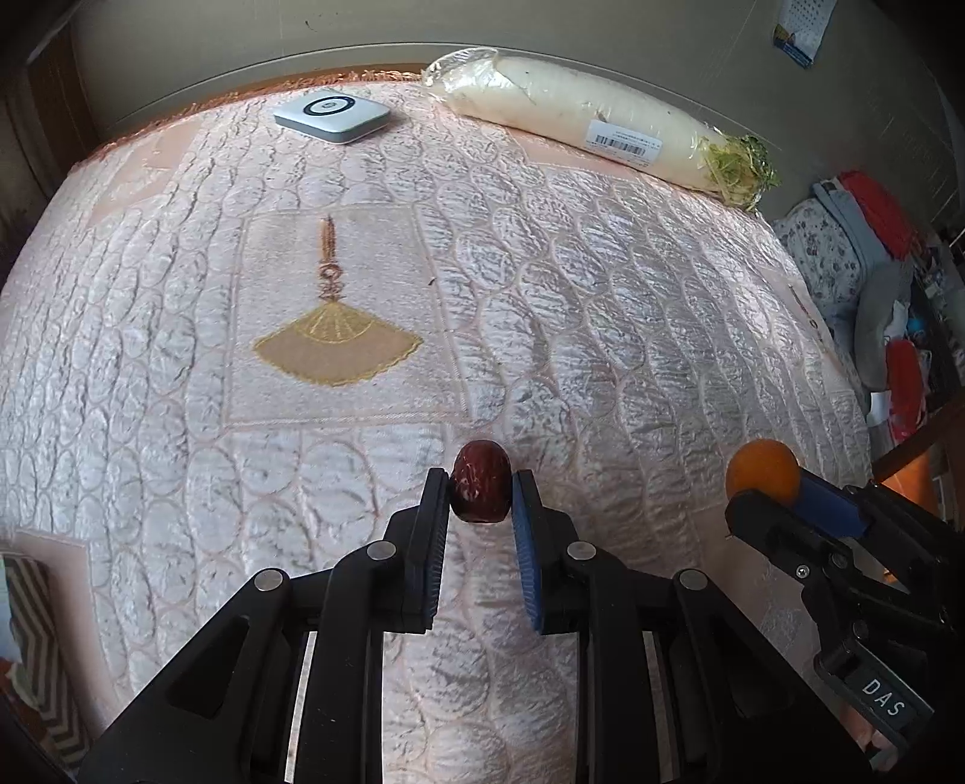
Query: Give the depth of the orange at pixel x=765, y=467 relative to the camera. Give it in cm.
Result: 10.3 centimeters
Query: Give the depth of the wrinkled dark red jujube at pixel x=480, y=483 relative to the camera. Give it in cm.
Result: 11.5 centimeters
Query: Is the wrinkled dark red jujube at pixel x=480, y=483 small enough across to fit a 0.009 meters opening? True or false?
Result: False
